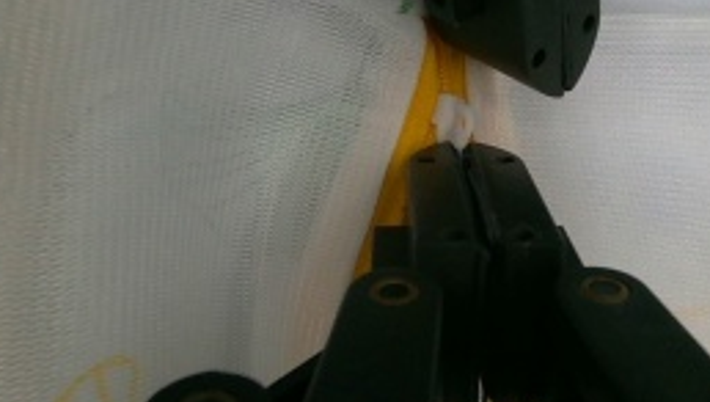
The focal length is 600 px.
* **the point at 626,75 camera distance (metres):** 0.118
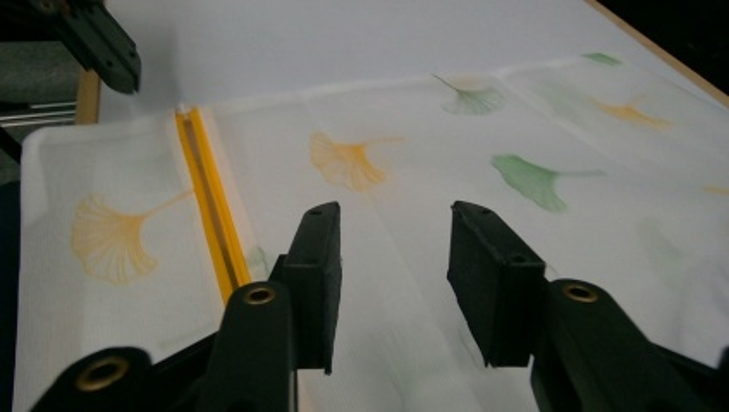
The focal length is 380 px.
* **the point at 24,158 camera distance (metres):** 0.205
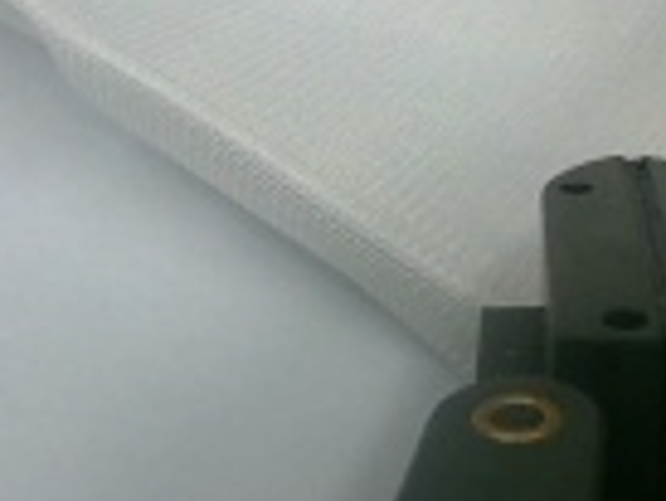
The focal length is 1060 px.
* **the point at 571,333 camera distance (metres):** 0.064
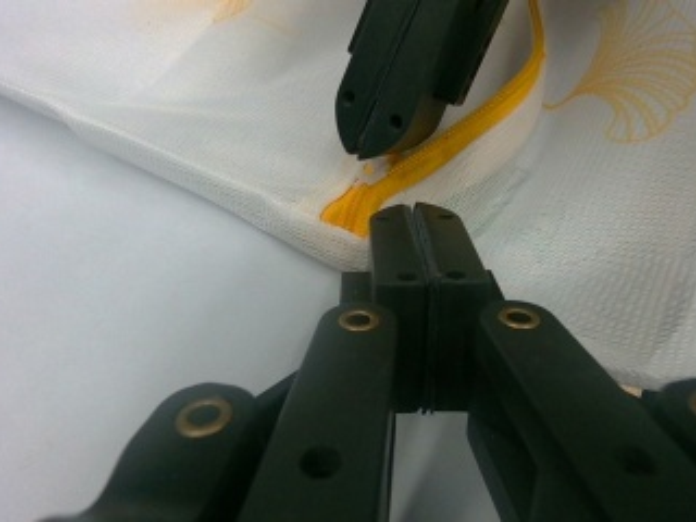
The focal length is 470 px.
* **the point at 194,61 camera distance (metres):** 0.149
